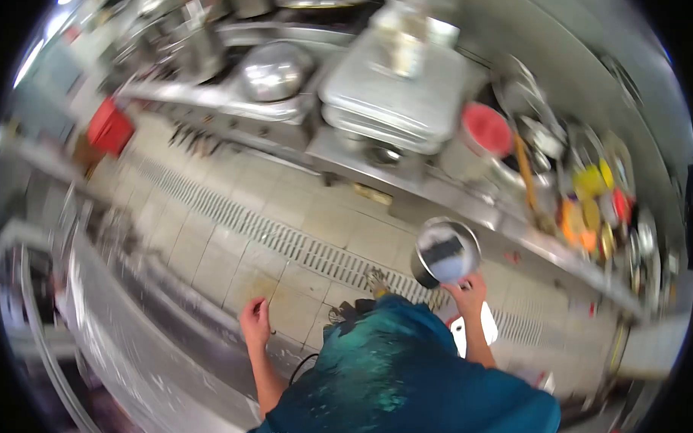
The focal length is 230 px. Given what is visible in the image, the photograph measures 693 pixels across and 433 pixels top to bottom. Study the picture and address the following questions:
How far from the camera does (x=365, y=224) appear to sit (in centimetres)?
146.3

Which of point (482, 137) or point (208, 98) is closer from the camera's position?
point (482, 137)

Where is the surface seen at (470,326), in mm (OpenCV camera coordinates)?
(279, 246, 427)

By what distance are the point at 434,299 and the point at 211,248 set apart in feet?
5.09

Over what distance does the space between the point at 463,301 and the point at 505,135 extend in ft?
1.54

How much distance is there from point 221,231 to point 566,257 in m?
1.96

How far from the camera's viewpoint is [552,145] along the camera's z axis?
1.754 feet

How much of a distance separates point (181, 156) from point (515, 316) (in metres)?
2.90

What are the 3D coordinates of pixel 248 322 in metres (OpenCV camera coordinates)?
(-0.214, 0.231, 0.438)

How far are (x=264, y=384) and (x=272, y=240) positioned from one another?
1.13m

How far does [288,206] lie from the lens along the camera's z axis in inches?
58.37

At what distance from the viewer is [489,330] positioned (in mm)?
928

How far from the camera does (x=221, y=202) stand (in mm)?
1524

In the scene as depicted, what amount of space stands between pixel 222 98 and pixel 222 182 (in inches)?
37.08

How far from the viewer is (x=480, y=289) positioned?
45.5 cm

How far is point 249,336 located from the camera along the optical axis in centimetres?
42.6

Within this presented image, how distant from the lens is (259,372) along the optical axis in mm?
394

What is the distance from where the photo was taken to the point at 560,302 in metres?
1.20

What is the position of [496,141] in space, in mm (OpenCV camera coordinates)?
(410, -206, 521)

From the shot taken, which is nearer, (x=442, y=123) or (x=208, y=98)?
(x=442, y=123)
